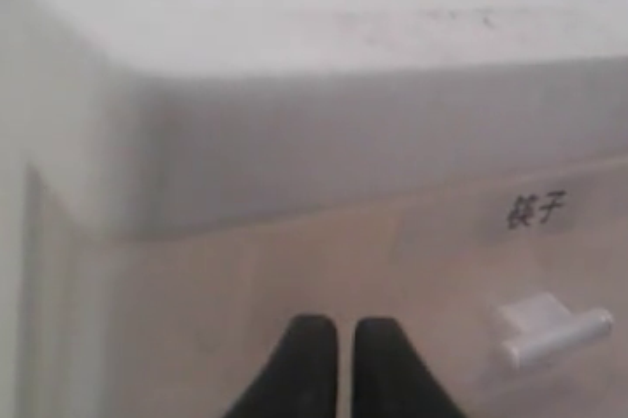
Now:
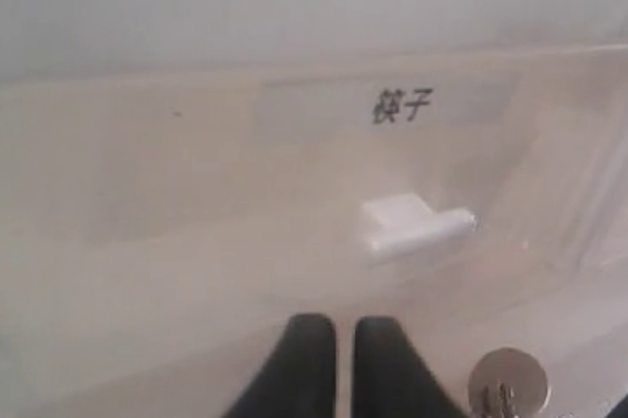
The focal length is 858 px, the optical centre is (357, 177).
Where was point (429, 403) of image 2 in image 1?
on the gripper
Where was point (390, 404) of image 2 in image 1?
on the gripper
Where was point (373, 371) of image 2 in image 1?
on the gripper
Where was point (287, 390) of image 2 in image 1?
on the gripper
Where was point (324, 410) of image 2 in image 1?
on the gripper
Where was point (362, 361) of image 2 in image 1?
on the gripper
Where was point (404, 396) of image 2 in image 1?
on the gripper
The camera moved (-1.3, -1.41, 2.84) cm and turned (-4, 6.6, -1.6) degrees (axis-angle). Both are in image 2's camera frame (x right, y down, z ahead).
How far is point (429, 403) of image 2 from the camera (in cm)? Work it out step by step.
Match in image 1: it moves with the camera, so can't triangulate
Depth by eye ≈ 9.1 cm
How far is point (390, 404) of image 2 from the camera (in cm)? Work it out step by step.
Match in image 1: it moves with the camera, so can't triangulate
Depth by eye ≈ 8.9 cm
